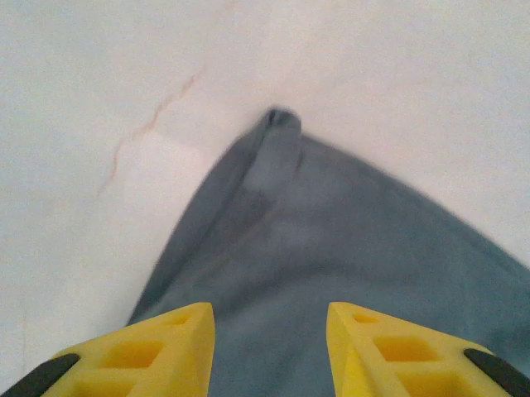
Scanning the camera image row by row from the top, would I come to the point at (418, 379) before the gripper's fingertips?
No.
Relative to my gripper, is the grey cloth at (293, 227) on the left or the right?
Right.
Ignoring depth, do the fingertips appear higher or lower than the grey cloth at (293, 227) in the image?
In the image, the fingertips appear lower than the grey cloth at (293, 227).
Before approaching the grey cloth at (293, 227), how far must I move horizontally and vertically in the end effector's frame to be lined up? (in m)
It's 0.015 metres right and 0.035 metres down in the gripper's frame.
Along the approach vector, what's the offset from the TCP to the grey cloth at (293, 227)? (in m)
0.109 metres along the approach axis.
